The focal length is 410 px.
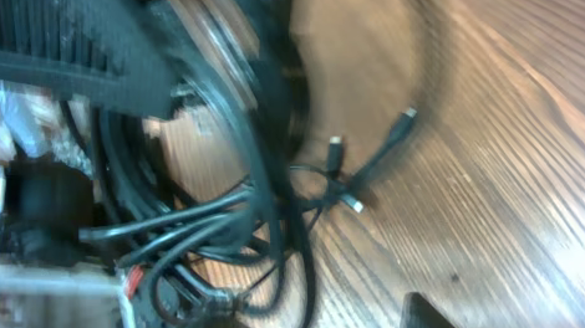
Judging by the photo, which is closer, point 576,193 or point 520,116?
point 576,193

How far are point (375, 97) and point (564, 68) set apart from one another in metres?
0.148

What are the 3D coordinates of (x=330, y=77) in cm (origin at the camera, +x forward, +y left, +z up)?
(39.9, -3.9, 8.6)

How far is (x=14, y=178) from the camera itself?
349 millimetres

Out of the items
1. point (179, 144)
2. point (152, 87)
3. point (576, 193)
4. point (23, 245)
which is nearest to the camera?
point (152, 87)

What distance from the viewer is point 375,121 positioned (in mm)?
349

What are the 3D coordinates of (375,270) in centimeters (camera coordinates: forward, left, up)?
(30.8, -6.5, -8.2)

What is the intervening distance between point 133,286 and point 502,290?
0.351 metres

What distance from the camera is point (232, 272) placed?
0.401 metres

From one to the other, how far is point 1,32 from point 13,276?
6.264 ft

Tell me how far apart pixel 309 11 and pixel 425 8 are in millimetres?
141

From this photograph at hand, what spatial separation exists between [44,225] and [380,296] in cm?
27.4

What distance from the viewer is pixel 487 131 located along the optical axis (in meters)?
0.285

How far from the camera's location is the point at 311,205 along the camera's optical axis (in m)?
0.364

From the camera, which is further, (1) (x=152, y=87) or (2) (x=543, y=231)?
(2) (x=543, y=231)

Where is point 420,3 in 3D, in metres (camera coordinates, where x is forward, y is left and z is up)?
(0.357, -0.116, 0.146)

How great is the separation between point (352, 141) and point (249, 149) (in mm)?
271

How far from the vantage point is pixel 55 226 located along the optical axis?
34.6 centimetres

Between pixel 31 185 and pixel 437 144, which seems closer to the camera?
pixel 437 144

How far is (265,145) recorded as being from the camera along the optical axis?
0.317 ft

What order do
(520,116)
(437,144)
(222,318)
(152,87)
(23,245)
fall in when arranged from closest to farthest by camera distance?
(222,318)
(152,87)
(520,116)
(437,144)
(23,245)

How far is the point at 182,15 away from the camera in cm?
10.4

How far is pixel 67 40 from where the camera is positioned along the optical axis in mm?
109
